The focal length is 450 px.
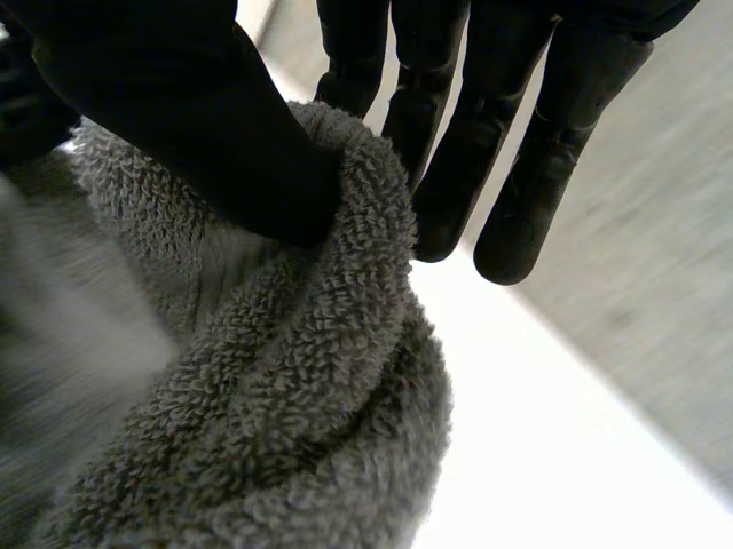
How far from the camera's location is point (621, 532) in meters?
0.336

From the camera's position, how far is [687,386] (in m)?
0.513

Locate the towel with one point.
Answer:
[288,390]

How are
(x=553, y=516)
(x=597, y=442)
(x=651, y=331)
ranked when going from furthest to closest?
(x=651, y=331), (x=597, y=442), (x=553, y=516)

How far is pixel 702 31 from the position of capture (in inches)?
18.33

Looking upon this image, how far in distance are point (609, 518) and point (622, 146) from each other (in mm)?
399

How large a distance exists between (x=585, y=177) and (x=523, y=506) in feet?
1.320

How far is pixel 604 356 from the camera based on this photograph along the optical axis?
1.850ft

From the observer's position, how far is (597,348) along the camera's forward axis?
56.9 cm

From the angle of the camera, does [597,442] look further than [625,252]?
No

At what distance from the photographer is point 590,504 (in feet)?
1.123

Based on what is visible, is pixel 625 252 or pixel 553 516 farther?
pixel 625 252

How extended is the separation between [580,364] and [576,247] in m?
0.157

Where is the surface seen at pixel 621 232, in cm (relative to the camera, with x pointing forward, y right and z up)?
(53.7, 31.0, 4.6)

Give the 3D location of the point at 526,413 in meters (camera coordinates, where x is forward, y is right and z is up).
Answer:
(0.385, 0.140, -0.122)

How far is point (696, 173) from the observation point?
0.483 meters

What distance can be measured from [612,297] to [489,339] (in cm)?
21.8

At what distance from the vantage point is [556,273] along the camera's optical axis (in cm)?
59.0
